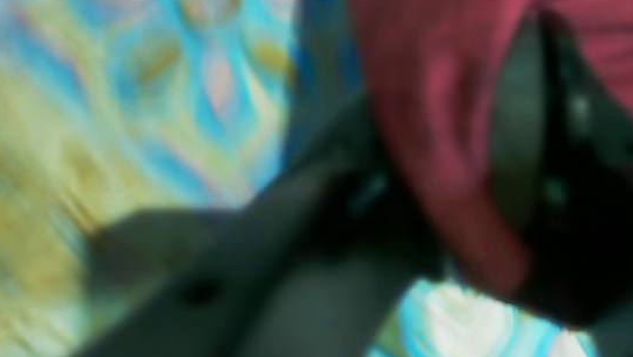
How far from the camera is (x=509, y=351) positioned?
0.651 ft

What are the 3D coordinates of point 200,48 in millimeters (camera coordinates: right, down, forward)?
(-30, -36, 184)

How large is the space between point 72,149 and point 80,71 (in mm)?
20

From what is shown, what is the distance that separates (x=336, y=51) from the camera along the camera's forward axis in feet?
0.610

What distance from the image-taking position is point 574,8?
0.542 feet

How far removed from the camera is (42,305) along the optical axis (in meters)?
0.190

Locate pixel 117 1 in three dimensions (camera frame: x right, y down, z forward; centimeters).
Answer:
(-5.0, -4.7, 18.2)

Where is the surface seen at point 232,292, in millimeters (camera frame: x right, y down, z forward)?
(-8, 11, 70)

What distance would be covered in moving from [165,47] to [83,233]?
0.052 m

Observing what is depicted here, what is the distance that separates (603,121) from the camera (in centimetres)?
8.4

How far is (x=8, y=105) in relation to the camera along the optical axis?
183 millimetres

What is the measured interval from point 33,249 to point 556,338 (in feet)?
0.489

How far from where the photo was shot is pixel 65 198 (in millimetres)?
187

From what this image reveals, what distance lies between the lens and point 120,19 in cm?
18.2

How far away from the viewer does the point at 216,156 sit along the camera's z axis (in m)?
0.188
